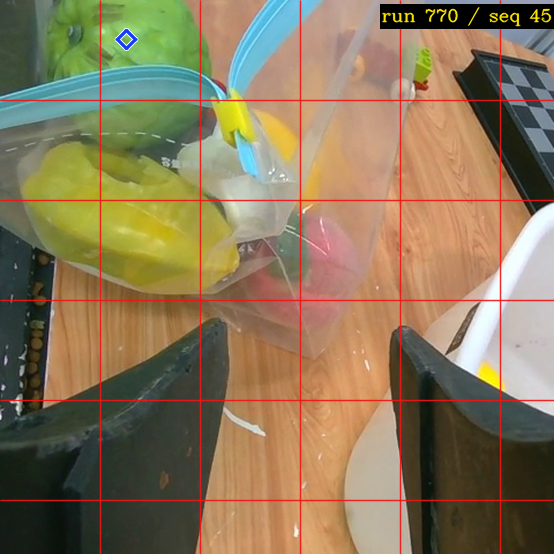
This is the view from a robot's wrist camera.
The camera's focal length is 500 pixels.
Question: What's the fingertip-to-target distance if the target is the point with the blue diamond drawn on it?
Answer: approx. 14.4 centimetres

